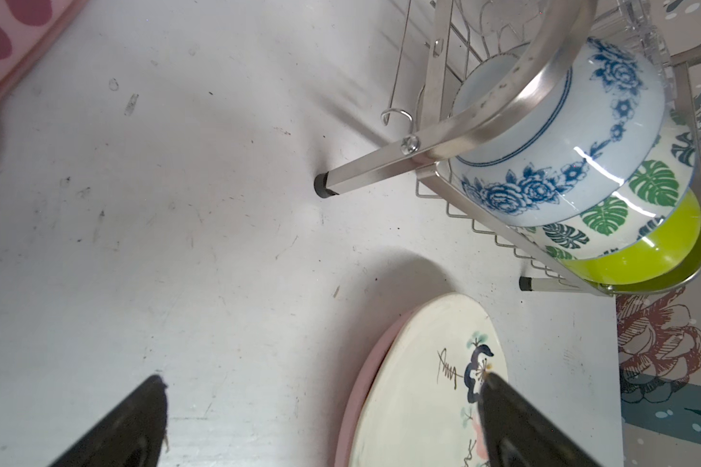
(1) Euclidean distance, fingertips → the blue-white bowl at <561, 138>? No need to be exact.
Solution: 16cm
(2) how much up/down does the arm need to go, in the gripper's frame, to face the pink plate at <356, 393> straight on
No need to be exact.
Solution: Down by 10cm
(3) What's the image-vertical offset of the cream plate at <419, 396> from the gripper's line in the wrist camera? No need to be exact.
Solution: Down by 14cm
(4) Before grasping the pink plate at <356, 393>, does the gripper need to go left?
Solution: No
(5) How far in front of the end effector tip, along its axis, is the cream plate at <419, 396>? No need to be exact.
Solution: 9cm
